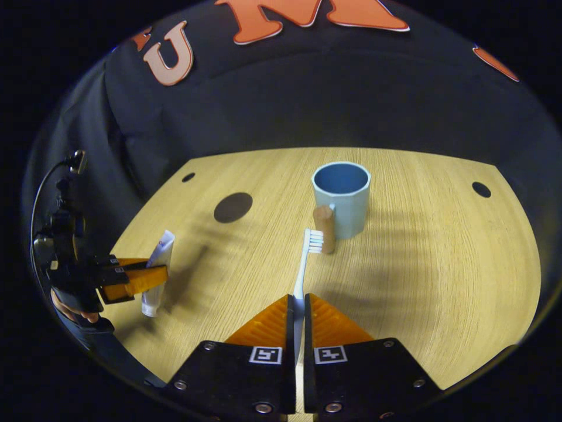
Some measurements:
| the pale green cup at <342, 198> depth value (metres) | 0.211 |
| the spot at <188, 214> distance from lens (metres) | 0.463 |
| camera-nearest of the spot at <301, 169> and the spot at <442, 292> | spot at <442, 292> |
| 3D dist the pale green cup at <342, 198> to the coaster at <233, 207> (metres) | 0.283 |
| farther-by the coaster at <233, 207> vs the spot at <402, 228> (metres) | 0.163 |
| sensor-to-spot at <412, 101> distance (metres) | 0.263 |
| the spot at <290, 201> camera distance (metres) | 0.385 |
